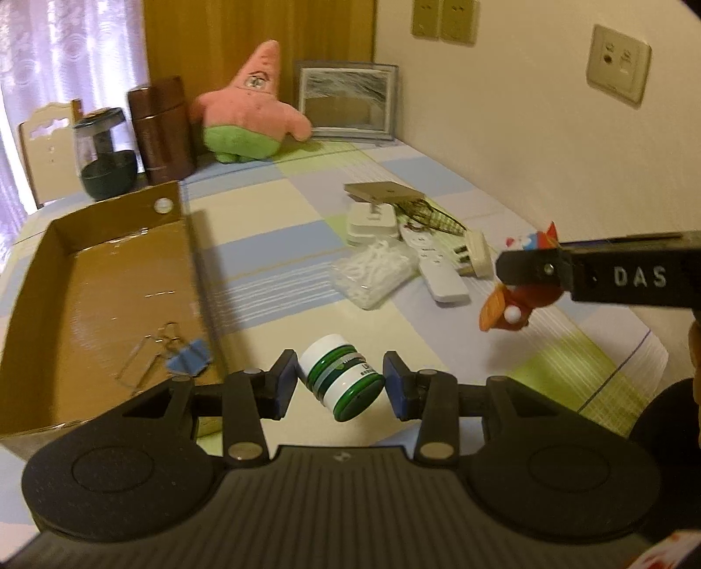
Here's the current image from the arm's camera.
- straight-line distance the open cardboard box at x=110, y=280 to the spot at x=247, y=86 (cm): 41.2
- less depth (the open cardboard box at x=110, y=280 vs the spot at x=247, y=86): open cardboard box at x=110, y=280
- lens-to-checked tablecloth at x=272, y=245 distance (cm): 39.1
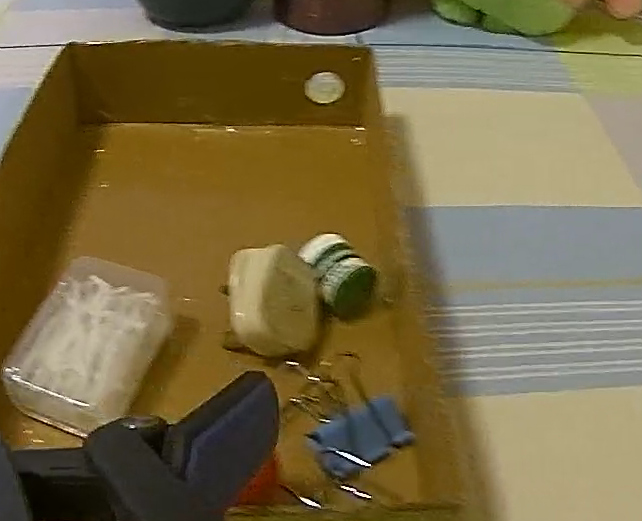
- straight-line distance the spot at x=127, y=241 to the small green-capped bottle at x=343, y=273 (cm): 13.7
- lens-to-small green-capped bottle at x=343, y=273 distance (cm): 37.1
